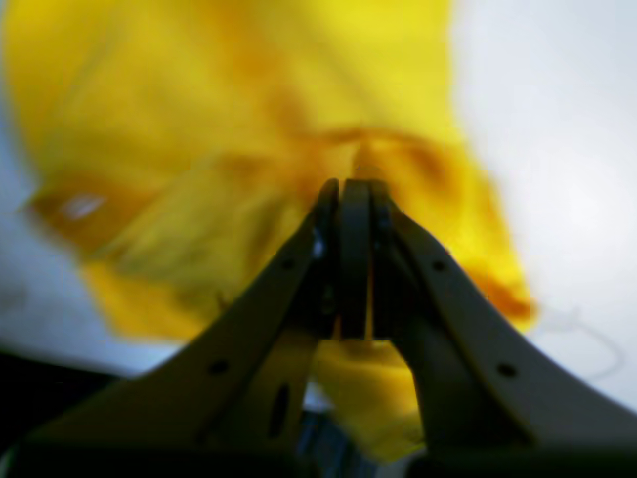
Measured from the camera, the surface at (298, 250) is 0.089 m away.
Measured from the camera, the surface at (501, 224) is 0.150 m away.
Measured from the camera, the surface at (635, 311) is 0.146 m away.
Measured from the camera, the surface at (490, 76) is 0.130 m away.
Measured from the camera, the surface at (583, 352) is 0.159 m away.
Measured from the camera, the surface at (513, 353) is 0.057 m away.
